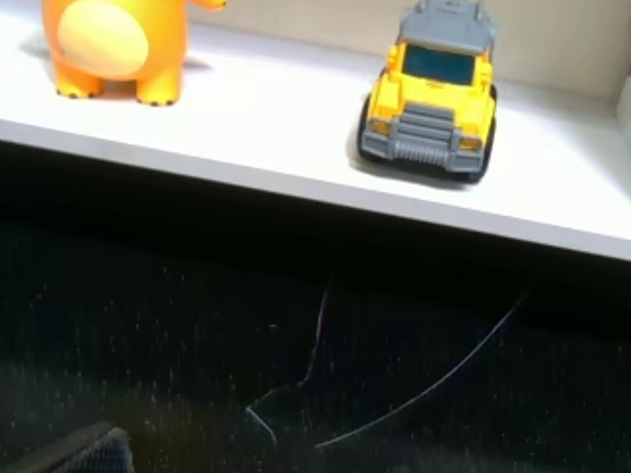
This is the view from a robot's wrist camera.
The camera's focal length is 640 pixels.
**Question:** Depth-wise, how much farther is pixel (42,165) than pixel (444,470)? [inches]
**Answer:** 8.1 inches.

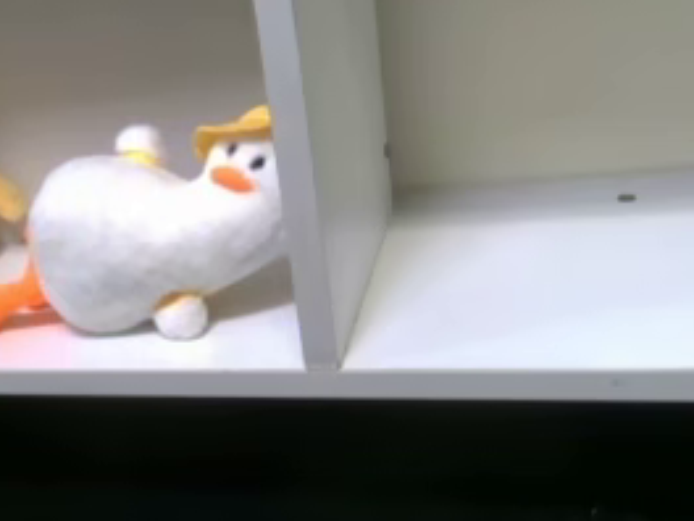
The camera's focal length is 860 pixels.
**Question:** Depth-wise, how much farther is pixel (605,24) than pixel (669,267)? [inches]
**Answer:** 3.2 inches.

